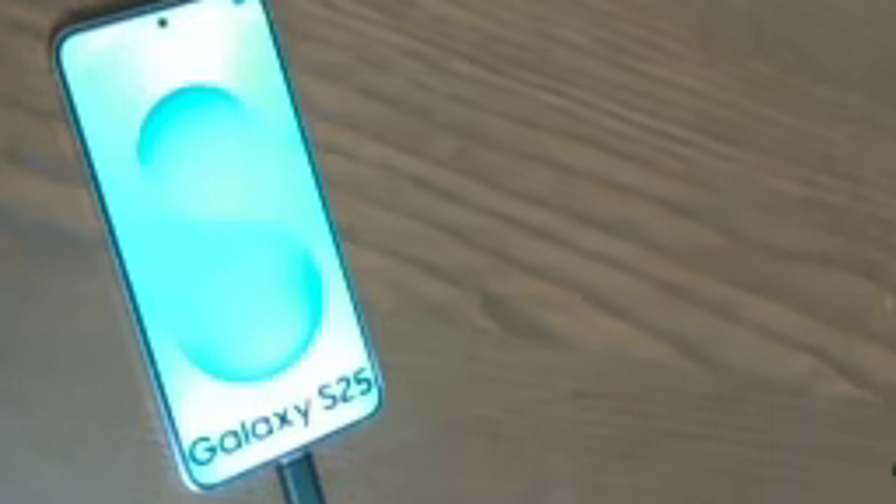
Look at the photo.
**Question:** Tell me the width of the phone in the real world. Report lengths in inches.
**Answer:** The phone: about 2.6 in.

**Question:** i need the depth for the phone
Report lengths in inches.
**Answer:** About 13.7 in from the camera.

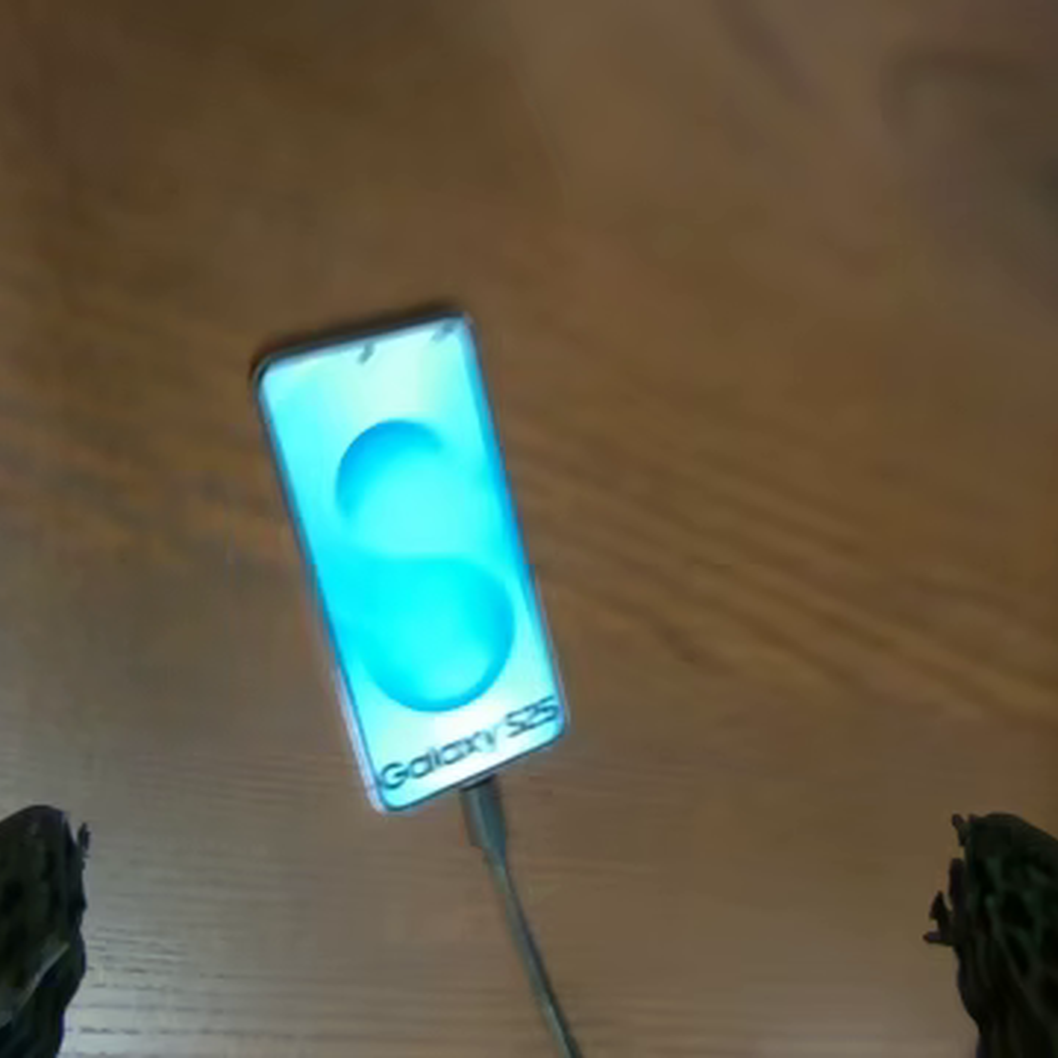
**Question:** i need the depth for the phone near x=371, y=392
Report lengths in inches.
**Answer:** About 11.3 in from the camera.

